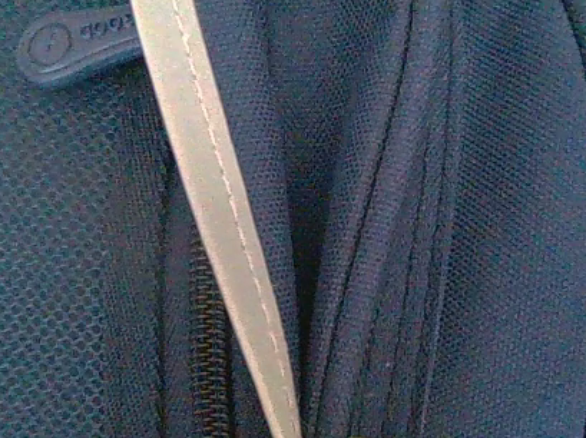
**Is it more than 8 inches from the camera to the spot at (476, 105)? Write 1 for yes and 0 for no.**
0

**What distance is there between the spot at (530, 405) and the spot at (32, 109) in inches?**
4.3 inches

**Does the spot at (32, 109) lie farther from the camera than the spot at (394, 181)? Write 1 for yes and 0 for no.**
1

